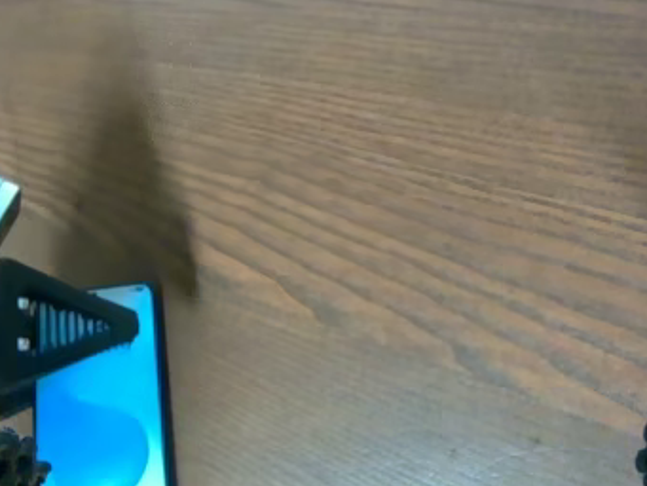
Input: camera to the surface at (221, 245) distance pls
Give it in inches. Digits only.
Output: 15.2
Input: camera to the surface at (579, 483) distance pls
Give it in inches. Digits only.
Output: 10.2
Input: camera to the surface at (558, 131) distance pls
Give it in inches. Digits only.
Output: 11.9
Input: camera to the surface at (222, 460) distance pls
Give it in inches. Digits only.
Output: 13.5
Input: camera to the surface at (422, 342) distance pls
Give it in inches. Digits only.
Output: 12.1
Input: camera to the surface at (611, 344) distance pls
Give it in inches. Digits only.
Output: 10.5
